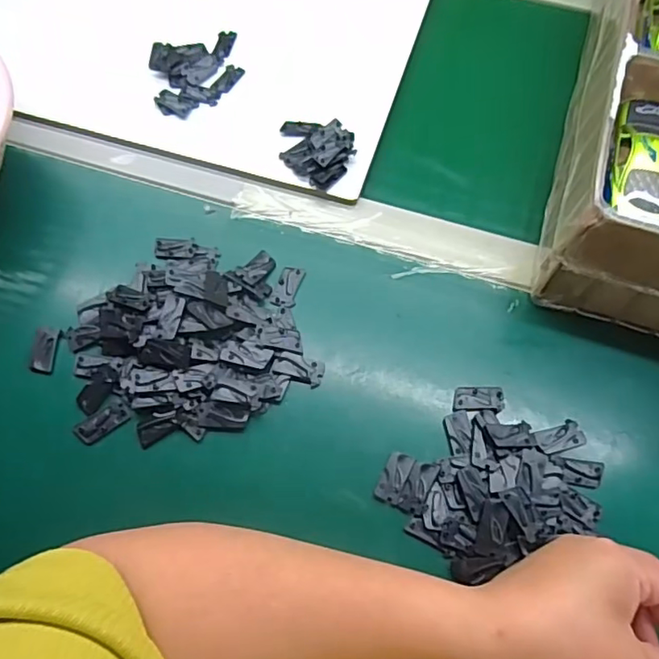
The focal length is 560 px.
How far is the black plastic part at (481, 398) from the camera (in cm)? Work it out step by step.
Opposite edges: (453, 399), (504, 400)
Actual size: about 3.6 cm
Size in pixels = sqrt((504 - 453)^2 + (400 - 399)^2) = 51 px
Distance from the camera = focal length * actual size / size in pixels = 560 * 3.6 / 51 = 39.5 cm
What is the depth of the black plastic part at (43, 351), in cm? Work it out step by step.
Opposite edges: (48, 327), (39, 373)
Actual size: about 3.3 cm
Size in pixels = sqrt((48 - 39)^2 + (373 - 327)^2) = 47 px
Distance from the camera = focal length * actual size / size in pixels = 560 * 3.3 / 47 = 39.3 cm
